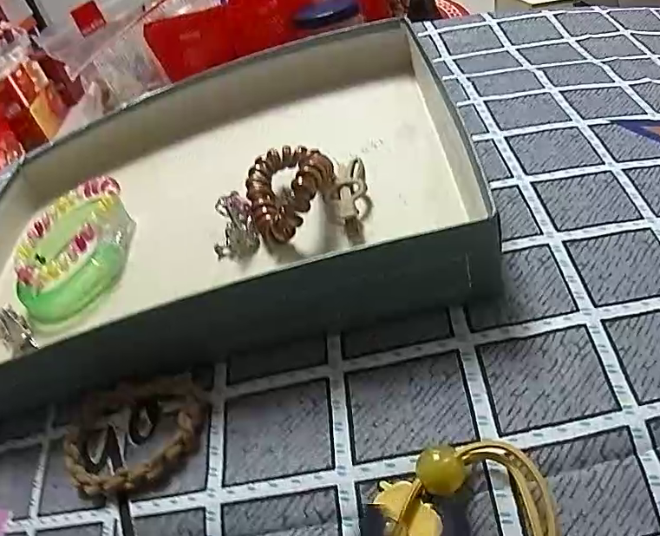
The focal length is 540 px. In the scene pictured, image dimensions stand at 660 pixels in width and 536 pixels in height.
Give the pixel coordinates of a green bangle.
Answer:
(75,280)

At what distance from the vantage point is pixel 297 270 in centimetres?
16.2

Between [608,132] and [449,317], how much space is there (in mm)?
138

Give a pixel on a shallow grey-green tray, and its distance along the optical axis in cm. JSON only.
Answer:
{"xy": [216, 334], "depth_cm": 18.0}

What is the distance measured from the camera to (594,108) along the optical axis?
248 mm

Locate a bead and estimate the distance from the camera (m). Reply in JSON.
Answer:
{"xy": [441, 467], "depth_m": 0.129}

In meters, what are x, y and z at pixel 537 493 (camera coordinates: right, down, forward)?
(0.055, 0.059, 0.125)

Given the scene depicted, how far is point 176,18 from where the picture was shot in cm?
67.2

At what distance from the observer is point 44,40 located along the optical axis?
0.791 m

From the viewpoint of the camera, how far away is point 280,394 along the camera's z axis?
175 mm

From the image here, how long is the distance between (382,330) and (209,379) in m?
0.065

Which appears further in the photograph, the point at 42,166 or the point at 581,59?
the point at 42,166

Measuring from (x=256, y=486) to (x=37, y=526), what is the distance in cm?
9.8

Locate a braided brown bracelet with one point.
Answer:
(136, 437)

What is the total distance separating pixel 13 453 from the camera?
19.7cm

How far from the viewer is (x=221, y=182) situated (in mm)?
282

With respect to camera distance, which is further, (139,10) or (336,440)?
(139,10)

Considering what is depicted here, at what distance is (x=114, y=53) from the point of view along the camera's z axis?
2.369 feet

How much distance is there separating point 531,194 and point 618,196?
37 millimetres

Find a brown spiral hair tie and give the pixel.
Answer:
(289, 195)

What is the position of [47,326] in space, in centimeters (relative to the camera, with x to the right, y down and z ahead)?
(-14.4, 2.2, 24.4)
